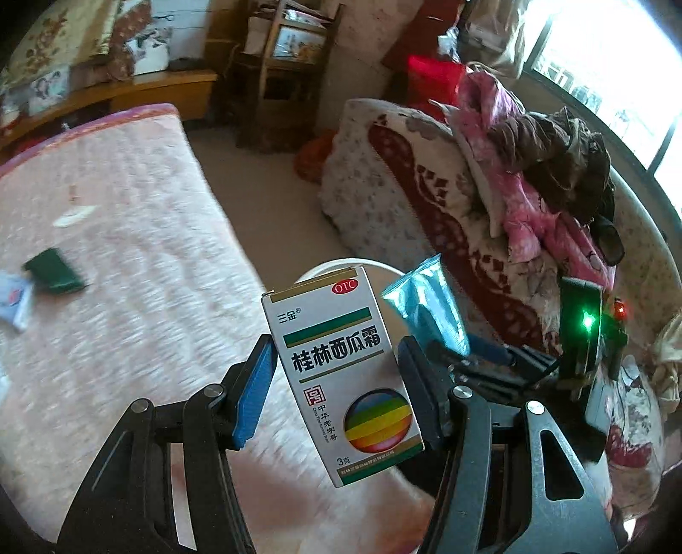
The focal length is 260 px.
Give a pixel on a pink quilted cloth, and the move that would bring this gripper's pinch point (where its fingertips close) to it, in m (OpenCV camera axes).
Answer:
(128, 264), offset (-0.195, -0.048, 0.059)

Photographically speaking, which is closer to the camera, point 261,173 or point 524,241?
point 524,241

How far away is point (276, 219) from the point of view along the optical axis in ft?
3.17

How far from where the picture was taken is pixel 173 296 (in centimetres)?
19.0

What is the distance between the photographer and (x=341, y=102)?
1.26 metres

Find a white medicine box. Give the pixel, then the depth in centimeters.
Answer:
(341, 375), 10.8 centimeters

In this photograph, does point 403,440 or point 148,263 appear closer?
point 403,440

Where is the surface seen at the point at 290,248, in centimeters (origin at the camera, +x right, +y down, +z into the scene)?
(-15.9, -10.5, 89.7)

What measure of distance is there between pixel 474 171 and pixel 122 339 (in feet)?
2.37

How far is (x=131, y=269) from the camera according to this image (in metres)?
0.19

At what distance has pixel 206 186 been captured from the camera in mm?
291

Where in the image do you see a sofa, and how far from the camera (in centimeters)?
(426, 205), 59.5 centimeters

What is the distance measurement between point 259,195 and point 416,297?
3.166 feet

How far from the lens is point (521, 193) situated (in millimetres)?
448

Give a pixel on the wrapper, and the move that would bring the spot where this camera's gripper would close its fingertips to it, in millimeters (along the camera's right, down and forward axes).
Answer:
(431,307), offset (82, -10, 87)

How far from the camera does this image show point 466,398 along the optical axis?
6.9 centimetres

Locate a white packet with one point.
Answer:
(13, 303)

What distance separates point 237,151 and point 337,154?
2.233 ft

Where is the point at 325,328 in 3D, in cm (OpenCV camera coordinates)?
(-0.5, 2.1, 11.2)

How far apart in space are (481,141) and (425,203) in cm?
22.0

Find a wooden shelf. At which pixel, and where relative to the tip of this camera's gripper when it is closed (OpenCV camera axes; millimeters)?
(290,64), offset (-233, -1110, 846)

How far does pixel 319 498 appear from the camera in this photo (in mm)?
131

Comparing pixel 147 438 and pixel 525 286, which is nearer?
pixel 147 438
